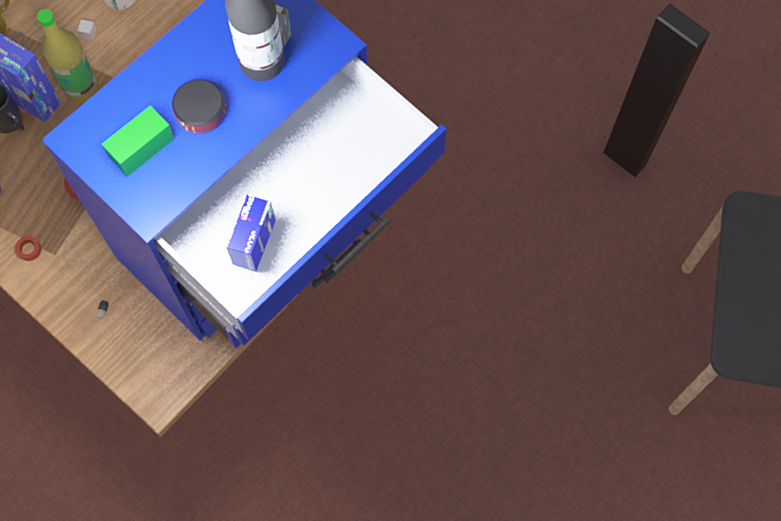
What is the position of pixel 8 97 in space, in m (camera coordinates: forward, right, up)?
(2.521, -0.796, 0.340)

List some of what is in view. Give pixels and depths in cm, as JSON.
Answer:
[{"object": "box", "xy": [250, 233], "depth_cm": 194.8}, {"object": "mug", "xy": [9, 113], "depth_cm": 252.3}]

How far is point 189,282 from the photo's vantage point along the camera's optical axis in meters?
2.044

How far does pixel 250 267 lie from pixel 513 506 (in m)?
1.241

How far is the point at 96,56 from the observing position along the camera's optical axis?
2.669m

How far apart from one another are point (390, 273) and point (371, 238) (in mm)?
1179

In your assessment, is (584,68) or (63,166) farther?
(584,68)

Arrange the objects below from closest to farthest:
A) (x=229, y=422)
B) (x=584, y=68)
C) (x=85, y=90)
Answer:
(x=85, y=90), (x=229, y=422), (x=584, y=68)

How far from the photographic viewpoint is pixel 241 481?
2.974 m

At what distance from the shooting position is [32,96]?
8.239 feet

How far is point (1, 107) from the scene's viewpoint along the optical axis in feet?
8.244

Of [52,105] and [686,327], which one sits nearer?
[52,105]

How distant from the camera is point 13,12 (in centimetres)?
270.7

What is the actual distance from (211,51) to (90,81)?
641 millimetres

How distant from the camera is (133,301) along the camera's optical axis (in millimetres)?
2477

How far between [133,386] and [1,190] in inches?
20.55

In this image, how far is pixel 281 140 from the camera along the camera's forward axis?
2.097 metres

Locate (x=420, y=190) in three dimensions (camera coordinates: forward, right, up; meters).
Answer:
(3.237, 0.079, 0.188)
